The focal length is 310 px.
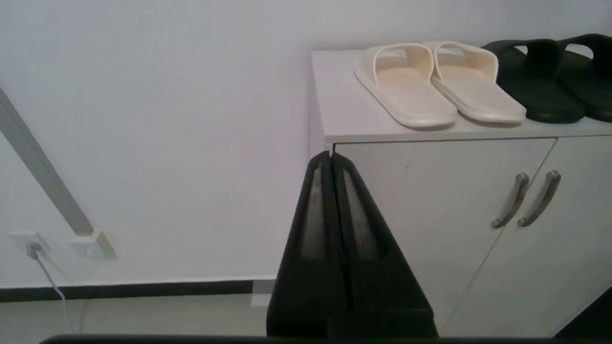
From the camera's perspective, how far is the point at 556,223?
388mm

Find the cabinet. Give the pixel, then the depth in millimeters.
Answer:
(329,109), 318 millimeters

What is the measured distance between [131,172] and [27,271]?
46.1 centimetres

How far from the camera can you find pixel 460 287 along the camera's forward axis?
0.474m

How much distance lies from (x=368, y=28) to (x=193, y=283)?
725 millimetres

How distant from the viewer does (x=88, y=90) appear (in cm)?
50.1

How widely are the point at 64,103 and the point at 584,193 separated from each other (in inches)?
29.76

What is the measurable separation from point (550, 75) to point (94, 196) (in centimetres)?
78.0

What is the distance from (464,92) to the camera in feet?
1.061

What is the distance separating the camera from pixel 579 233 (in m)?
0.406

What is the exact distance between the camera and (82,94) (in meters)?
0.505

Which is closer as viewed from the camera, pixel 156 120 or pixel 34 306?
pixel 156 120

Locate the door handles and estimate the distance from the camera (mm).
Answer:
(545, 199), 344 mm

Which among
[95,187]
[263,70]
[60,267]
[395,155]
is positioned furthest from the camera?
[60,267]

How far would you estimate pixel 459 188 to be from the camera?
1.107 ft

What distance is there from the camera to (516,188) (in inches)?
13.42

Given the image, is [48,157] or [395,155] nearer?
[395,155]

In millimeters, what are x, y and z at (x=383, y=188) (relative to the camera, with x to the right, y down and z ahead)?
(86, 14, 326)

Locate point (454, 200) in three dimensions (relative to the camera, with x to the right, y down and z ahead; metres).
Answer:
(0.173, 0.028, 0.349)
